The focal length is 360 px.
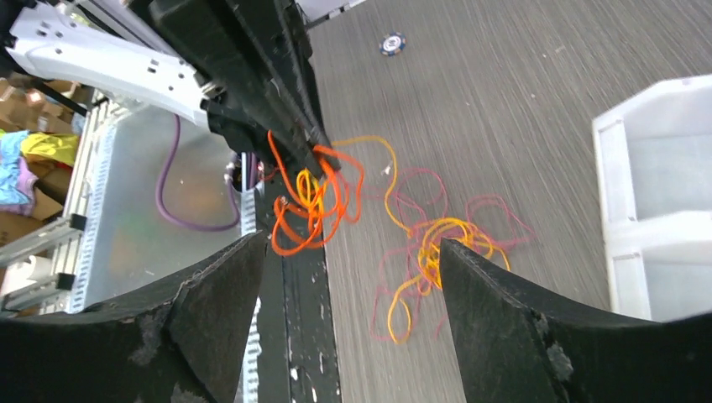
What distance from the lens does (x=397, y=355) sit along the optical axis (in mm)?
376

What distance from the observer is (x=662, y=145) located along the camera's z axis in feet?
1.113

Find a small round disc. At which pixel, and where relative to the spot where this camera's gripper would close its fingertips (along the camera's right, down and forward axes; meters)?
(391, 43), offset (0.052, -0.250, 0.380)

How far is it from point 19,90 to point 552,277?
3691 mm

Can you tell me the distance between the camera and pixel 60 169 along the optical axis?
2.242 m

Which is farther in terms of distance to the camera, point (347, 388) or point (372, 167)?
point (372, 167)

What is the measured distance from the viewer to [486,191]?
0.397 meters

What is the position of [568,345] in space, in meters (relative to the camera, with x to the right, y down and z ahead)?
(0.035, 0.023, 0.059)

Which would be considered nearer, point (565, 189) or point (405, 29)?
point (565, 189)

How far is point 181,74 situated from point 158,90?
0.103 feet

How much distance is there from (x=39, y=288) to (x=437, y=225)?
70.6 centimetres

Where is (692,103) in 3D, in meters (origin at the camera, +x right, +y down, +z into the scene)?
(0.275, -0.082, 0.296)

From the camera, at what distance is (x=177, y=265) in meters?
0.551

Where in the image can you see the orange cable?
(315,206)

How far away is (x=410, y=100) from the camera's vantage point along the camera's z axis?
1.583 ft

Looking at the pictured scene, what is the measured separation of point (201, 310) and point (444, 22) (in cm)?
52.7

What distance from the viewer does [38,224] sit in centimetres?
221.3

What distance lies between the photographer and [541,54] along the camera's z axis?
0.428m

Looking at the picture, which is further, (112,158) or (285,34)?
(112,158)
